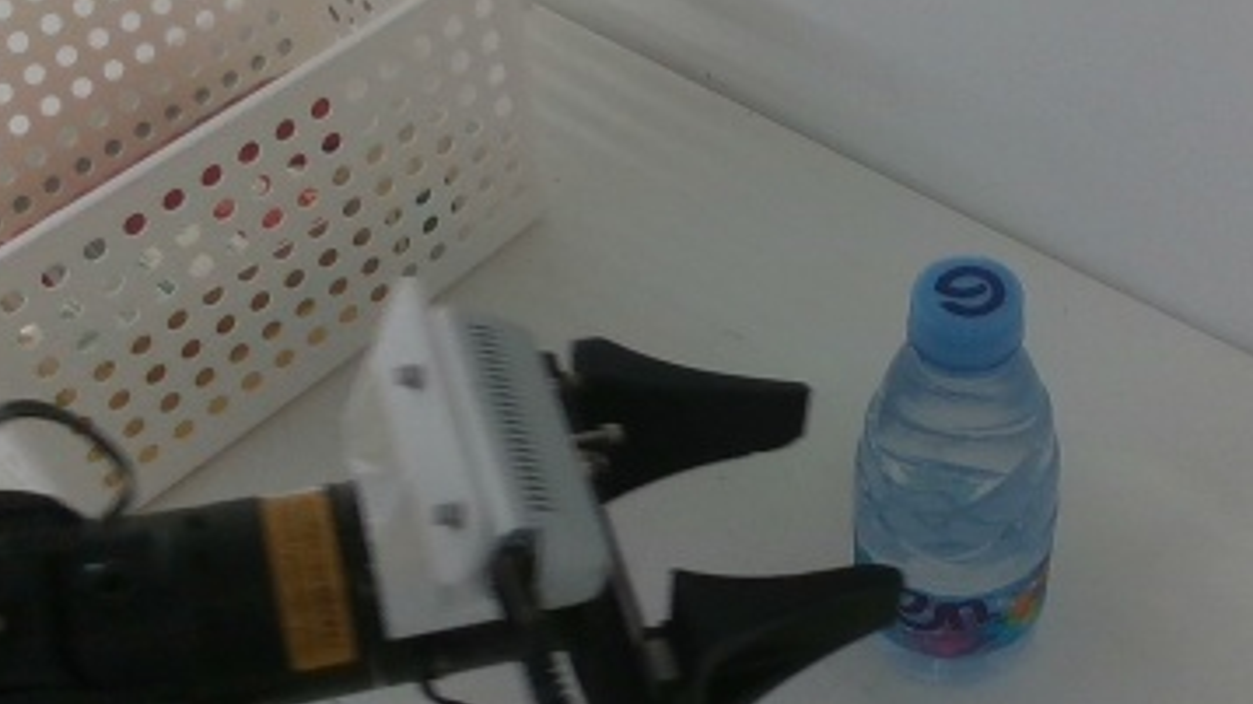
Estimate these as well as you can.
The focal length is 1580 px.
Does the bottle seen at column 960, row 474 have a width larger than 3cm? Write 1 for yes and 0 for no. 1
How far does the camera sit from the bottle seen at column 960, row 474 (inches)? It's 18.0in away.
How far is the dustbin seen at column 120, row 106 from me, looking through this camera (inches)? About 26.8in.
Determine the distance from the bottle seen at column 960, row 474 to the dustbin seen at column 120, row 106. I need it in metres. Approximately 0.430m.
